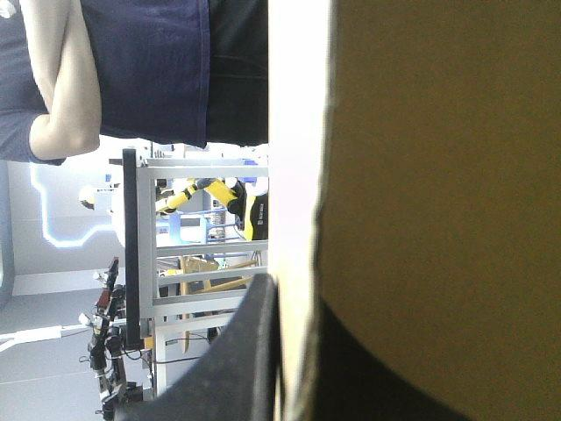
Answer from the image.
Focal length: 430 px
Q: is point (138, 310) further away than 1 m from cam
A: Yes
Q: Depth to point (75, 104), please. Answer in a sentence.
A: The scene depth at point (75, 104) is 0.9 m.
Q: Range to point (110, 208)? Answer in a sentence.
A: Point (110, 208) lies at roughly 2.8 m from the camera.
Q: Point (419, 393) from point (126, 203), distance? Answer in a sentence.
A: From point (419, 393) to point (126, 203) it is 1.7 m.
Q: Estimate how far point (110, 208) lies from point (75, 104) in the physical scene. Answer in a sentence.
A: The straight-line distance between point (75, 104) and point (110, 208) is 2.1 m.
Q: Need the closer of point (126, 203) and point (419, 393) to the camera. Answer in a sentence.
A: Of point (419, 393) and point (126, 203), the one nearer the lens is point (419, 393).
